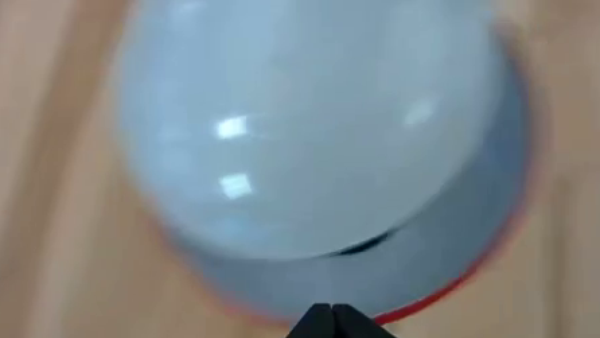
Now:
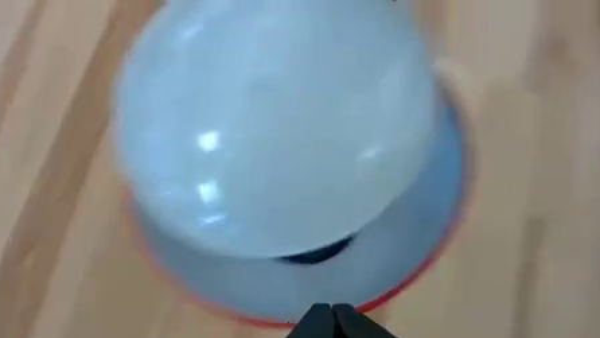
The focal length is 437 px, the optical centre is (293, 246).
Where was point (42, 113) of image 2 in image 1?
[7, 134]
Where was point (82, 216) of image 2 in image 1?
[58, 236]
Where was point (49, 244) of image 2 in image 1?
[26, 270]
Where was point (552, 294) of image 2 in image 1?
[591, 258]
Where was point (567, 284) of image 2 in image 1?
out of view
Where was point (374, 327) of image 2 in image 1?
on the gripper
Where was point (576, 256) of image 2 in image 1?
out of view
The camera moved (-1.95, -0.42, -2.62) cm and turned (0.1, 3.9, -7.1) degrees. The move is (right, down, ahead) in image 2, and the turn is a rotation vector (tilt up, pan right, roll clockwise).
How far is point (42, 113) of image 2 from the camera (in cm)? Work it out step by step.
Same point in image 1: (7, 134)
Lens distortion: small
Corrected for the turn = (7, 134) rotated by (-0.1, -3.9, 7.1) degrees = (-20, 91)
Parallax in x = -20 − 42 = -62 px
Pixels from centre = -20 − 293 = -313 px
Depth = (focal length × move right − pixels from centre × move ahead) ÷ parallax = (437 × (-1.95) − (-313) × (-2.62)) ÷ (-62) = (-852.15 − 820.06) ÷ (-62) = -1672.21 ÷ (-62) = 27.0 cm
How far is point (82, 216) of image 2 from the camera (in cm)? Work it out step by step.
Same point in image 1: (58, 236)
Lens distortion: small
Corrected for the turn = (58, 236) rotated by (-0.1, -3.9, 7.1) degrees = (21, 204)
Parallax in x = 21 − 82 = -61 px
Pixels from centre = 21 − 293 = -272 px
Depth = (focal length × move right − pixels from centre × move ahead) ÷ parallax = (437 × (-1.95) − (-272) × (-2.62)) ÷ (-61) = (-852.15 − 712.64) ÷ (-61) = -1564.79 ÷ (-61) = 25.7 cm
